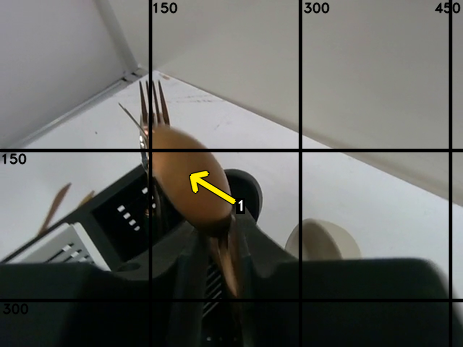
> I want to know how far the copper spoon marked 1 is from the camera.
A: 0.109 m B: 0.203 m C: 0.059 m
A
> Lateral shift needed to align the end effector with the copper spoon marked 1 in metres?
0.010 m to the left
